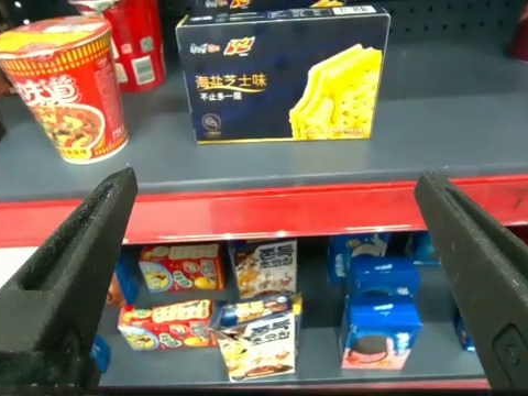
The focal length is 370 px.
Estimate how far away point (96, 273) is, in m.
0.089
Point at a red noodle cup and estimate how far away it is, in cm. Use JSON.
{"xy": [61, 94], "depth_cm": 27.6}
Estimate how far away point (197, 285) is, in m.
0.663
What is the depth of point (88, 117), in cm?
29.6
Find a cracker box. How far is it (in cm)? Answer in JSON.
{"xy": [283, 75], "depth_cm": 28.9}
